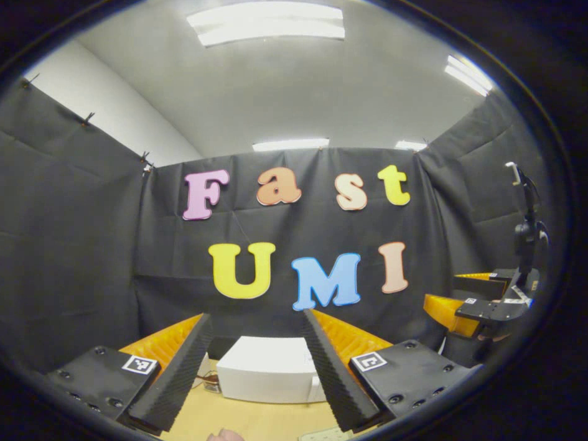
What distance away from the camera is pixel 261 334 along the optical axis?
33.65 inches

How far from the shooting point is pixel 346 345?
87mm

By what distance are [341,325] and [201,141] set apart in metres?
3.589

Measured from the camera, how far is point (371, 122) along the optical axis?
98.57 inches

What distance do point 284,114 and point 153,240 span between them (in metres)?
2.478

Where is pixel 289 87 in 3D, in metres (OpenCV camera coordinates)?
(0.045, -1.819, 1.888)

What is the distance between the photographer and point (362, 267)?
3.260 ft

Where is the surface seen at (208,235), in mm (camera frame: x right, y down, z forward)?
(-453, 92, 987)

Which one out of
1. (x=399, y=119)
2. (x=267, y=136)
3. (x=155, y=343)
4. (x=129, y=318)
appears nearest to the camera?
(x=155, y=343)

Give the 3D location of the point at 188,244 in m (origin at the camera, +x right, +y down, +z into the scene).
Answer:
(-0.567, 0.151, 0.954)

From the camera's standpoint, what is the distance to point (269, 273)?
3.126ft

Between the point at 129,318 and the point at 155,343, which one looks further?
the point at 129,318

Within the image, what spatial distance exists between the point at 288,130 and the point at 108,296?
314.5cm

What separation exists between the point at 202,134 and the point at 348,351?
343.6 centimetres

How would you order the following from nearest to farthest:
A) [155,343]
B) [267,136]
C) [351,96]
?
[155,343] < [351,96] < [267,136]

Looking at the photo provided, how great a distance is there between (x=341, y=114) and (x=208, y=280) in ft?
9.150

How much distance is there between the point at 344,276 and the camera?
97.6 cm

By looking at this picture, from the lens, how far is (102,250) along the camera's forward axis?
2.083 feet

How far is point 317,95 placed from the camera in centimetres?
202.9

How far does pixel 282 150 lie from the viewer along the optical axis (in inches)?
48.54

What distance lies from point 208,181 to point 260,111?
6.229 feet

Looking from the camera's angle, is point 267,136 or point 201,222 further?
point 267,136

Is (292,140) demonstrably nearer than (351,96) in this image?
No
